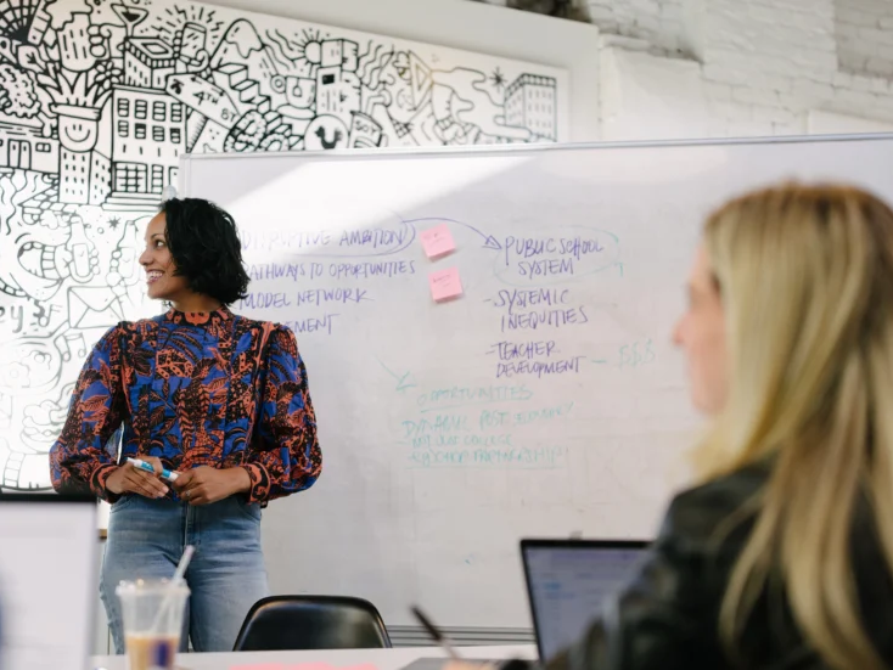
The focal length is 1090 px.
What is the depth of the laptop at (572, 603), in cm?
131.2
